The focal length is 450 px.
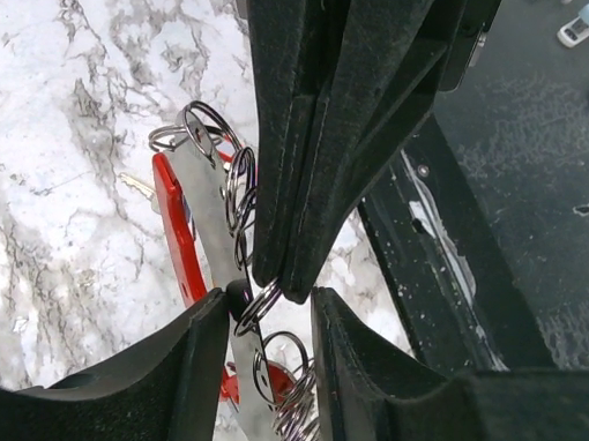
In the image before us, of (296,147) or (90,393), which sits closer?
(90,393)

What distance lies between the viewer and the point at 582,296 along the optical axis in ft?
1.445

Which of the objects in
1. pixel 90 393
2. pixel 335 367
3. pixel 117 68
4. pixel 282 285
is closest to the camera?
pixel 90 393

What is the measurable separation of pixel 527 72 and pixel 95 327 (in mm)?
558

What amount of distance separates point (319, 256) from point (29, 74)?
0.366 metres

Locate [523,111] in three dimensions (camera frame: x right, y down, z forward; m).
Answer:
(0.267, -0.127, 0.532)

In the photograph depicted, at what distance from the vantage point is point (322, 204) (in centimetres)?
10.6

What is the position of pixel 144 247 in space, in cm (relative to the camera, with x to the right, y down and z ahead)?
(-11.3, 2.1, 34.0)

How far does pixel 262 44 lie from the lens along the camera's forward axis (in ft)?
0.320

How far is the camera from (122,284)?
324mm

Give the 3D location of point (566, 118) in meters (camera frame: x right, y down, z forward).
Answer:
(0.328, -0.123, 0.549)

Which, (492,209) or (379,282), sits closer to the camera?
(379,282)

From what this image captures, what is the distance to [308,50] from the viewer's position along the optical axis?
98mm

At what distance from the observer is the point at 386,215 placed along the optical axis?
416 millimetres

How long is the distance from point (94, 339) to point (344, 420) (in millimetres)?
285

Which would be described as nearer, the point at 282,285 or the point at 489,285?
the point at 282,285

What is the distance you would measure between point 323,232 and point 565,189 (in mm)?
485

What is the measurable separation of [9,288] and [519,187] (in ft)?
1.546

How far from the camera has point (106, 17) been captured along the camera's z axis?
0.420 m

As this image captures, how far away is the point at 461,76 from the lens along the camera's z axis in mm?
141

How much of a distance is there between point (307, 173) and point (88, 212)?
28.2 centimetres

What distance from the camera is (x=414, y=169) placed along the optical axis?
44.5cm

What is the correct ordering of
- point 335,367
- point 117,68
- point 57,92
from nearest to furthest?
1. point 335,367
2. point 57,92
3. point 117,68
